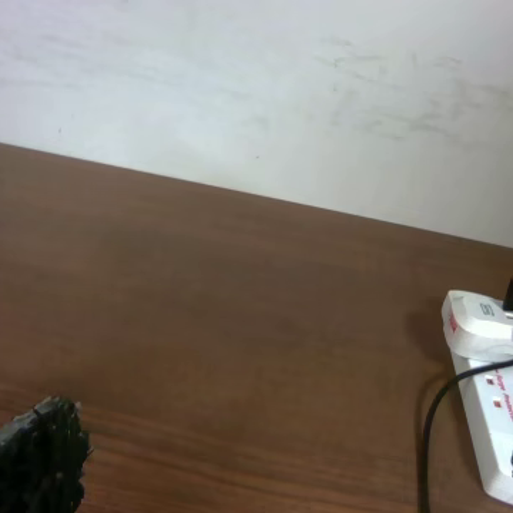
In the left-right direction, the white adapter at (502, 392) is displaced from the claw by 14.0cm to the right.
Moving straight along its axis, the tool tip reaches the level of the white adapter at (502, 392) after 19.0cm.
